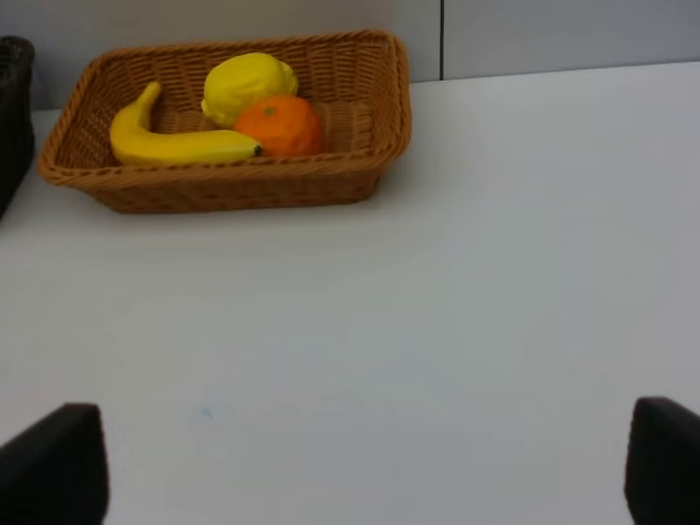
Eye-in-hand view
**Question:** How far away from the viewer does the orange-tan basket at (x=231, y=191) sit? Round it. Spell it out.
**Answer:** fifty-four centimetres

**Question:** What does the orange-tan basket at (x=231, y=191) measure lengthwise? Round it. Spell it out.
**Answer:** thirty centimetres

